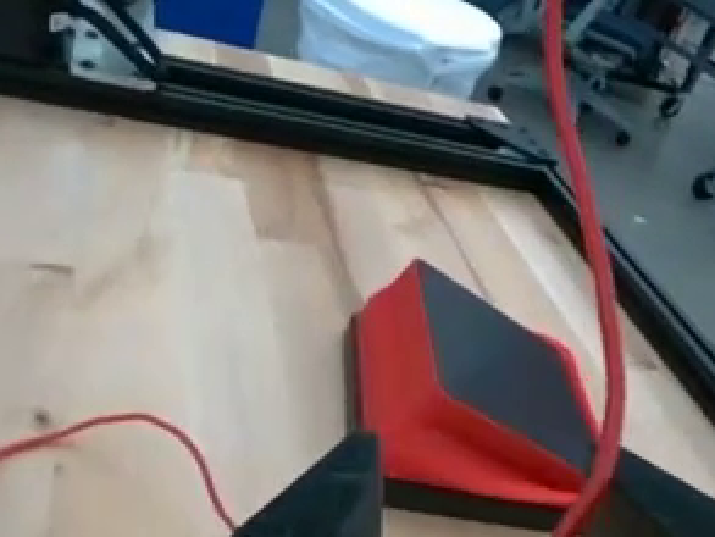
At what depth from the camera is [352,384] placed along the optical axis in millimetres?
342

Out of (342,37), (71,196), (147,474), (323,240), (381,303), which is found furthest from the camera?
(342,37)

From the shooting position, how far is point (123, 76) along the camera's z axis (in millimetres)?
501

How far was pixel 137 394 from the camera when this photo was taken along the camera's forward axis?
0.31 m

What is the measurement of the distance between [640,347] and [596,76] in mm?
3382

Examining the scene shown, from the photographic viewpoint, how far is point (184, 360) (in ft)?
1.08

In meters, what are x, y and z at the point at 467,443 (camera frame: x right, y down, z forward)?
(0.041, 0.064, 0.285)

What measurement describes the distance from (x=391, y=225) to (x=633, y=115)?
3.85m

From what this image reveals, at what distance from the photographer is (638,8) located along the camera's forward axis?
11.897 ft

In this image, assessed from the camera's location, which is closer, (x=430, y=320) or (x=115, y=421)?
(x=115, y=421)

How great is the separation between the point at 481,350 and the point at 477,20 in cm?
158.6

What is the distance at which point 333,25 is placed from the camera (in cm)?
157.6

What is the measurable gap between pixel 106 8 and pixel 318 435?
1.086 ft

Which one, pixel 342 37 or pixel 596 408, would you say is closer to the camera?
pixel 596 408

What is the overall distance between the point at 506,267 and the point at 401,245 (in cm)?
6.9

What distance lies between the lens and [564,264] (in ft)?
1.69

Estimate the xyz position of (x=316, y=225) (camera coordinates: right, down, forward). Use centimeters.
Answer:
(-2.3, -2.3, 45.9)

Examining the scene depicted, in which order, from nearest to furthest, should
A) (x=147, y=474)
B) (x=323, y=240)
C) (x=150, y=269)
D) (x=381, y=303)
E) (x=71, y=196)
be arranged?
(x=147, y=474) → (x=381, y=303) → (x=150, y=269) → (x=71, y=196) → (x=323, y=240)

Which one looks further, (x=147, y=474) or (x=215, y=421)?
(x=215, y=421)

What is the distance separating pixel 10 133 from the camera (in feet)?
1.48

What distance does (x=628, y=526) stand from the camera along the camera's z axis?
0.08 meters

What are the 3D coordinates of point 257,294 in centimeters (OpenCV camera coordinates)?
(-4.7, 1.3, 38.5)

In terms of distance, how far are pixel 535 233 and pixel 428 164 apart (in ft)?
0.30
